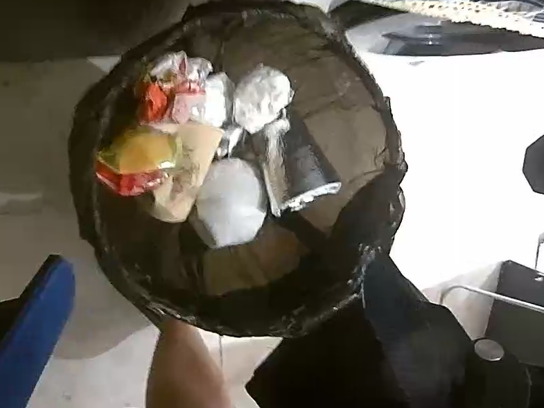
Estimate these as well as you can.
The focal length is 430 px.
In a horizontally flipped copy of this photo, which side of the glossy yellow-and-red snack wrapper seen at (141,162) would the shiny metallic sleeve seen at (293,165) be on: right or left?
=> Left
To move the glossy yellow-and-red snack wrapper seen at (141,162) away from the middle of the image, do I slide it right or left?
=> Left
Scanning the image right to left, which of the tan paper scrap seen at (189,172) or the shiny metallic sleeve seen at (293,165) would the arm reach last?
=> The tan paper scrap
